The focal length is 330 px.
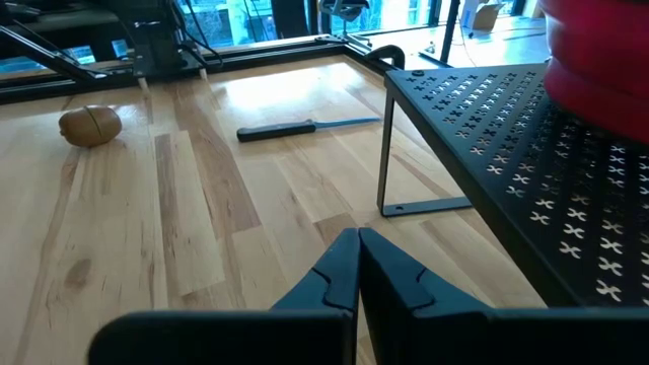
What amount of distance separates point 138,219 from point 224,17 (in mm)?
3420

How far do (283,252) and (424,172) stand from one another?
191 mm

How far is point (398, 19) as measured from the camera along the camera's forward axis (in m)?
3.689

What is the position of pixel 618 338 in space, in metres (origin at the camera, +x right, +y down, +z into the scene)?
(0.031, 0.017, 0.036)

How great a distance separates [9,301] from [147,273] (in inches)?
3.83

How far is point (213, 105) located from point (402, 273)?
523mm

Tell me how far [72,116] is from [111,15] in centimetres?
55.1

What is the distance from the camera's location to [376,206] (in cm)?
33.6

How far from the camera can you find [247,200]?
34.5cm

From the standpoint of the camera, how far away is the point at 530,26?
4.271 m

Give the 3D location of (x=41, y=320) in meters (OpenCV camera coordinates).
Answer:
(-0.211, 0.100, 0.236)

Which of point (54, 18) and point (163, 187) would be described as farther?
point (54, 18)

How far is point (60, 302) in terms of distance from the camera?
24.8cm

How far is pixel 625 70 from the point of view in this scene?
0.453ft

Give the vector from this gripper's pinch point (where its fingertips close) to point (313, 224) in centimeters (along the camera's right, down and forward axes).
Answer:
(-2.7, 2.0, 20.7)

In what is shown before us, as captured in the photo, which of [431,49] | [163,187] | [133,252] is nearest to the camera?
[133,252]

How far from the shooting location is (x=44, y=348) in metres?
0.221

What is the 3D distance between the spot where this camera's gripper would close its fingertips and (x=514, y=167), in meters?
0.088

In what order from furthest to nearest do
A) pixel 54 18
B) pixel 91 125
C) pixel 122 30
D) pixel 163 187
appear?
pixel 122 30, pixel 54 18, pixel 91 125, pixel 163 187

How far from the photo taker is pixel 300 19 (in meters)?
3.043

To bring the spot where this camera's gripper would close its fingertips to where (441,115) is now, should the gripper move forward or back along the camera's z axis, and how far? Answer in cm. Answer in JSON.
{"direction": "forward", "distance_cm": 8.4}

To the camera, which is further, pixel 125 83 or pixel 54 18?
pixel 54 18

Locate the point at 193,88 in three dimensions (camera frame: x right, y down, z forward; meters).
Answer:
(-0.249, -0.172, 0.589)

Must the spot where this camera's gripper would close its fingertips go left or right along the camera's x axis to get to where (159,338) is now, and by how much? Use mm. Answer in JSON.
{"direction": "left", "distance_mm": 29}

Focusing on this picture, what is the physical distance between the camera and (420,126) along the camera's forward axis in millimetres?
200

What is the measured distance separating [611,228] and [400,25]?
4.102m
